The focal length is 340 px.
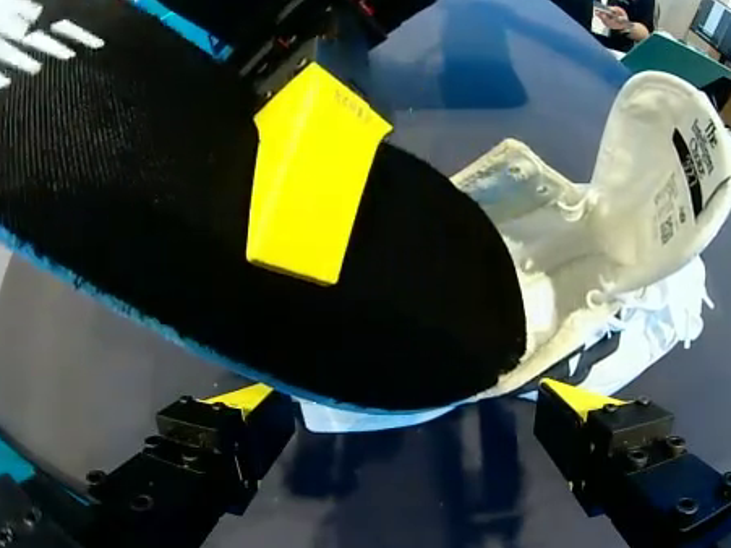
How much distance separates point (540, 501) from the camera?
149 millimetres

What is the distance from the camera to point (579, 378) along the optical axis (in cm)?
13.7

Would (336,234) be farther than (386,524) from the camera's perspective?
No

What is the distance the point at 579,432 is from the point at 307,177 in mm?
92

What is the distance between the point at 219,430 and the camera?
69 mm

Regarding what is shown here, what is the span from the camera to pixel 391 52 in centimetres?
39.0

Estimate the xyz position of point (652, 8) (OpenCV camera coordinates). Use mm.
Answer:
(1044, -1014, 640)

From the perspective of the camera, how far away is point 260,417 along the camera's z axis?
0.088 meters

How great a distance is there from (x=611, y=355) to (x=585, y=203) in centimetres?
8.0

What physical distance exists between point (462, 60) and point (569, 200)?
35.7cm

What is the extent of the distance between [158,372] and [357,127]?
22.9cm

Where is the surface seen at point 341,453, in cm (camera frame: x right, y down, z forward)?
(-1.7, 10.3, 17.8)

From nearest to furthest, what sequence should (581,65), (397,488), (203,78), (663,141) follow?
(203,78) < (663,141) < (397,488) < (581,65)

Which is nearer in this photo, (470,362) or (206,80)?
(206,80)

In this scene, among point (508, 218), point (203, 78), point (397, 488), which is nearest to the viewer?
point (203, 78)

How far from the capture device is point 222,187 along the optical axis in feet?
0.187

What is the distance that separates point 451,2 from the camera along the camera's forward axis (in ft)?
1.685

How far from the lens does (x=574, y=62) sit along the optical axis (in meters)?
0.380

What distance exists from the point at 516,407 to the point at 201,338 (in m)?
0.186

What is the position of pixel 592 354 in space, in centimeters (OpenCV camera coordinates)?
(10.5, 4.0, 13.3)

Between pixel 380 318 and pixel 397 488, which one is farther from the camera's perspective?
pixel 397 488

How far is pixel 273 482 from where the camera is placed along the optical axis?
0.171 m

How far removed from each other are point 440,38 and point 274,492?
1.833ft
